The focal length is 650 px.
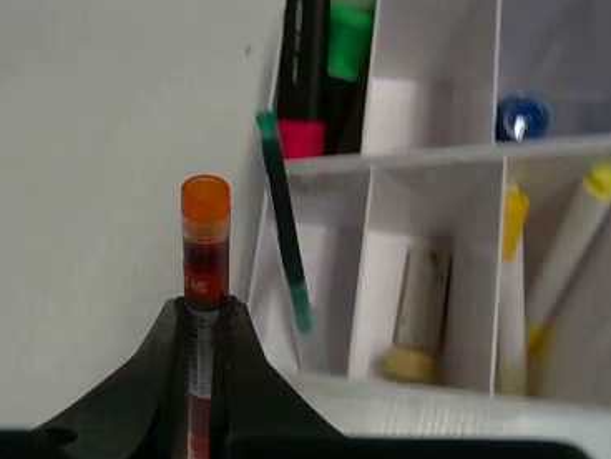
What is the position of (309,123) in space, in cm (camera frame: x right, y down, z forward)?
(0.1, -5.3, 33.0)

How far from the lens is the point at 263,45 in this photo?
1.359ft

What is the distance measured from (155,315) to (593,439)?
0.784 feet

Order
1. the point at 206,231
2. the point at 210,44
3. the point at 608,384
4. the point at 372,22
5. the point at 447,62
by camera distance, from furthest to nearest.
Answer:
the point at 210,44 → the point at 447,62 → the point at 372,22 → the point at 608,384 → the point at 206,231

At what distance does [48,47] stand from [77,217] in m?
0.12

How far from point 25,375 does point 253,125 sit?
19.9 cm

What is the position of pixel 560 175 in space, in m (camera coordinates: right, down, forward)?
(0.100, -0.021, 0.269)

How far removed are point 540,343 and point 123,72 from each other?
0.29m

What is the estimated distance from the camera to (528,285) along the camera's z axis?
307 mm

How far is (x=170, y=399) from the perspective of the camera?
0.293 feet

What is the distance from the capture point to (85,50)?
418 mm

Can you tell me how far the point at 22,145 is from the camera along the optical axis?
0.40 meters

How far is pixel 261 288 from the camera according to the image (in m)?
0.36

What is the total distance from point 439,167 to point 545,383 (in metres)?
0.11

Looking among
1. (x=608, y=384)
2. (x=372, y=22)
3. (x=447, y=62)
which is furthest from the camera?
(x=447, y=62)

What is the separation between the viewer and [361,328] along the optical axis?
0.35 meters

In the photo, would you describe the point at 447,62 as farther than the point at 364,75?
Yes

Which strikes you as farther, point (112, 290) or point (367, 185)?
point (112, 290)

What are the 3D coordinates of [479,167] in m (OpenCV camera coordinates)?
(0.070, -0.025, 0.273)

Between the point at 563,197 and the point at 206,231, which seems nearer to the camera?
the point at 206,231

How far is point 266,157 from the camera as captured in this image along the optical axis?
0.976 ft

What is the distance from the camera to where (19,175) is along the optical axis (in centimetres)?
39.3

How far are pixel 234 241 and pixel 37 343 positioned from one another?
129 mm
